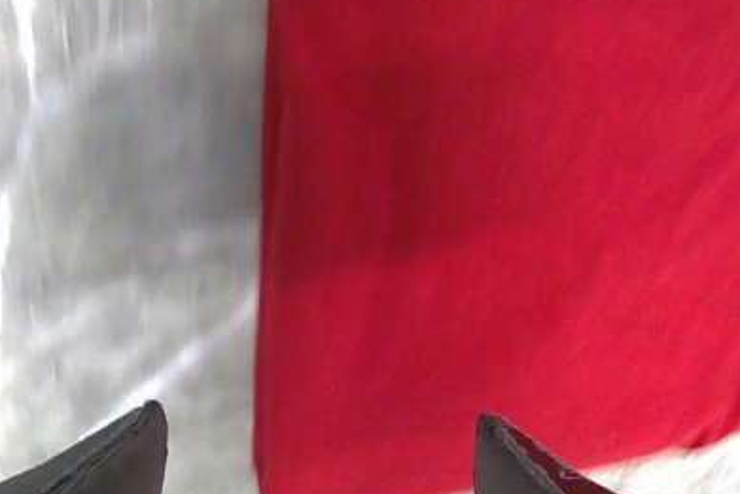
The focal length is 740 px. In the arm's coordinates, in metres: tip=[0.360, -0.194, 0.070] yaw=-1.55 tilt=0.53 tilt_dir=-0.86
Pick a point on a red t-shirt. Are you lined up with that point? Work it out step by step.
Red t-shirt: pixel (597, 165)
Going straight down, the gripper lands at: (233, 298)
Error right in the picture ~ 0.102 m
Error up in the picture ~ 0.027 m
Picture right, in the arm's axes = (cos(yaw), sin(yaw)) = (cos(-1.55), sin(-1.55)) = (0.021, -1.000)
Picture up, in the arm's axes = (-sin(yaw), cos(yaw)) = (1.000, 0.021)
Move = error right * picture right + error up * picture up = 0.102 * (0.021, -1.000) + 0.027 * (1.000, 0.021) = (0.029, -0.101) m
Goal = tip + move = (0.360, -0.194) + (0.029, -0.101) = (0.389, -0.295) m
Distance to move = sqrt(0.029**2 + (-0.101)**2) = 0.105 m
Lined up (within 0.02 m)? 0.105 >= 0.02, so no
